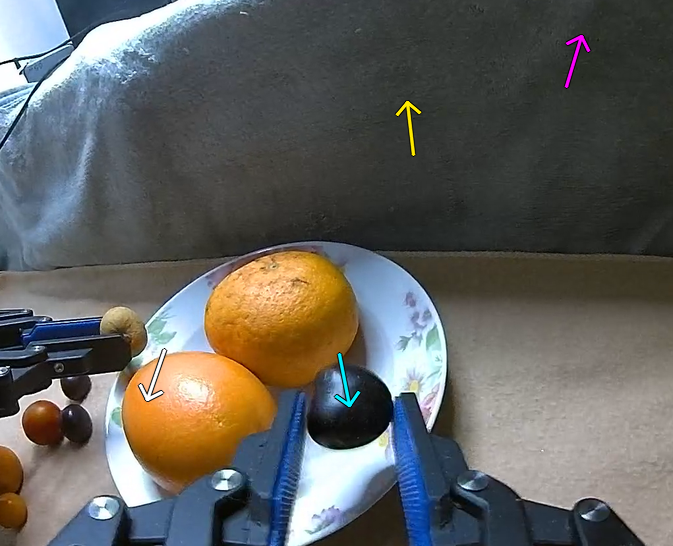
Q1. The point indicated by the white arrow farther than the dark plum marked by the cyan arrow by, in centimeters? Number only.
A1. 2.9

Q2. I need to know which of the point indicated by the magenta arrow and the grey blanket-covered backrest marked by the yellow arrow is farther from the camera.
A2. grey blanket-covered backrest marked by the yellow arrow

